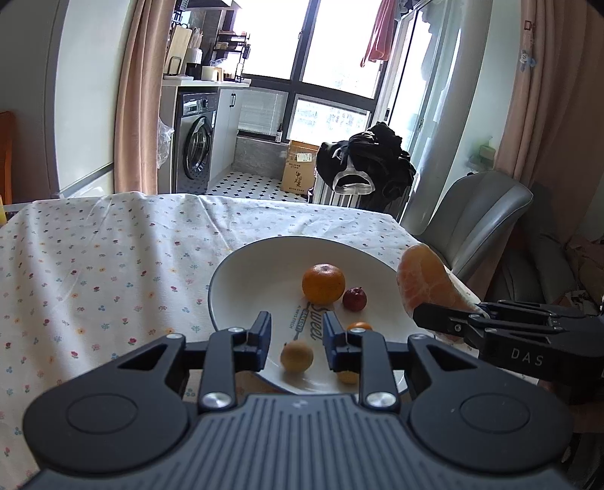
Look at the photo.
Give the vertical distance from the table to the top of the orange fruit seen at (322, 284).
42mm
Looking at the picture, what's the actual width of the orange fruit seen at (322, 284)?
43mm
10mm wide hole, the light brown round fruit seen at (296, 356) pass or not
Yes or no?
no
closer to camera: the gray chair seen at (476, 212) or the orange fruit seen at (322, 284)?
the orange fruit
